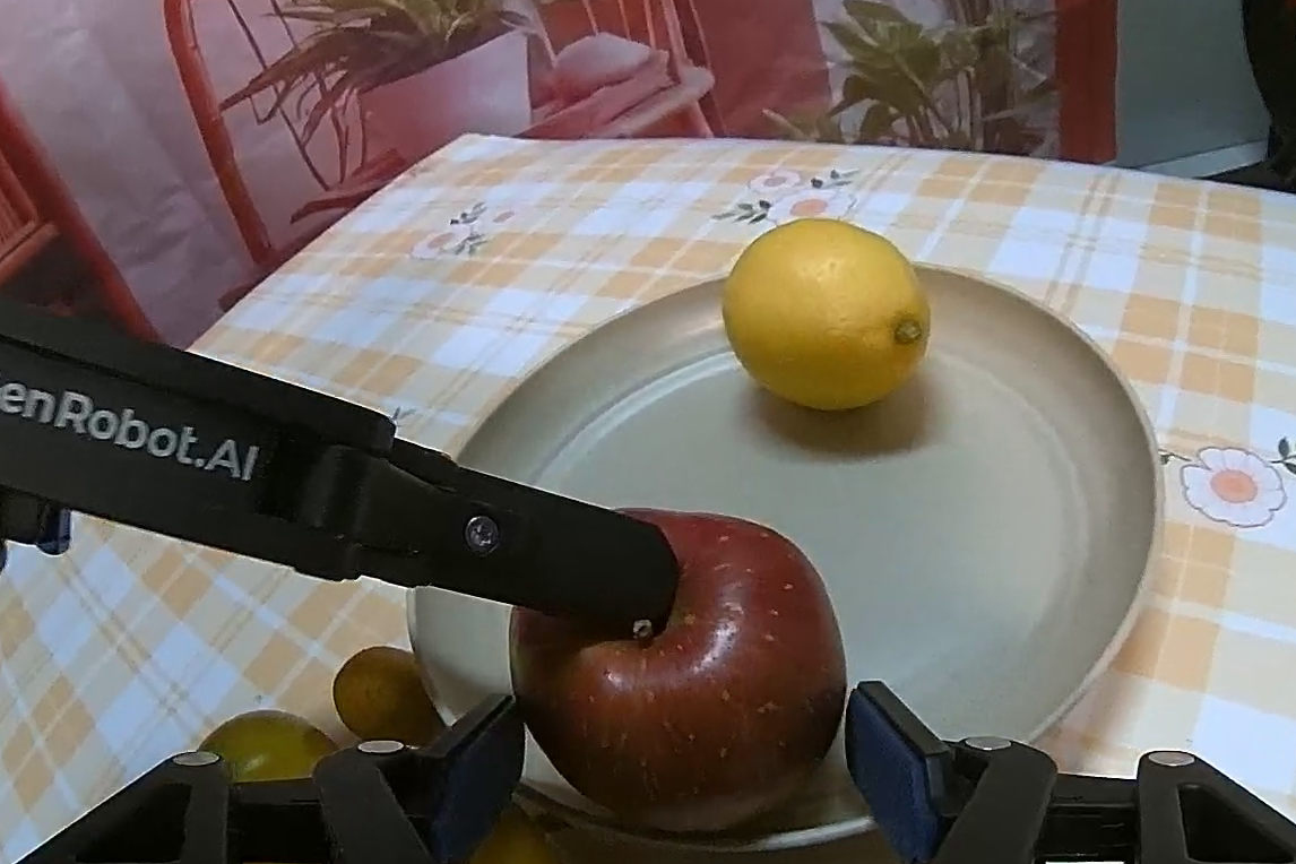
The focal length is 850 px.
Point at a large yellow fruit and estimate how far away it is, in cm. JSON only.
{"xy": [827, 318], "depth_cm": 21.8}
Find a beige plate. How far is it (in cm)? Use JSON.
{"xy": [978, 517], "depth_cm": 21.0}
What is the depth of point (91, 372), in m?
0.068
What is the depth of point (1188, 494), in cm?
19.9
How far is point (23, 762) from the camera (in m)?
0.253
